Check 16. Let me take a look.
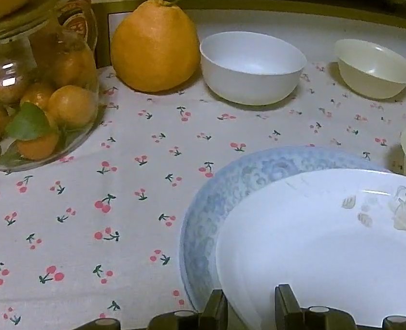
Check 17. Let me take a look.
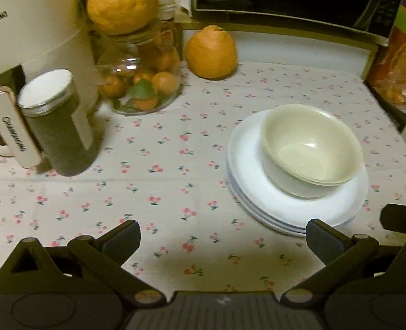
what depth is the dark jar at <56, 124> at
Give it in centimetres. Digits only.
23.2
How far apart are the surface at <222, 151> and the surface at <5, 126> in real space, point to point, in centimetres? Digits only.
26.4
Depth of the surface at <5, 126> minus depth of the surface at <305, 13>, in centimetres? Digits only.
-18.3
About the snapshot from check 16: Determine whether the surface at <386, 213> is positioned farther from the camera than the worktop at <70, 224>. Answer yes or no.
No.
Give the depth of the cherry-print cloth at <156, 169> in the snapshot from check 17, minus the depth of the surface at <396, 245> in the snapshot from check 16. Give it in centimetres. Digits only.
10.7
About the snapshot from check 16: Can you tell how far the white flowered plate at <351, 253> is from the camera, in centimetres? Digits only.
19.3
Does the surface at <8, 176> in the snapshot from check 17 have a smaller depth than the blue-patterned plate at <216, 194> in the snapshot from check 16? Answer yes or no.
No.
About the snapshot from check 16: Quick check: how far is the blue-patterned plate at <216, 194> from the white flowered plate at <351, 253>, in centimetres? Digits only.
8.9
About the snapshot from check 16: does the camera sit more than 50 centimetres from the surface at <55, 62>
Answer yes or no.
No.
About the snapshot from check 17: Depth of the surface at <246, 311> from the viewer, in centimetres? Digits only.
5.3
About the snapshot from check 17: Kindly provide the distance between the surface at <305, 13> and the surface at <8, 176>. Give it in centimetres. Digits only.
56.2
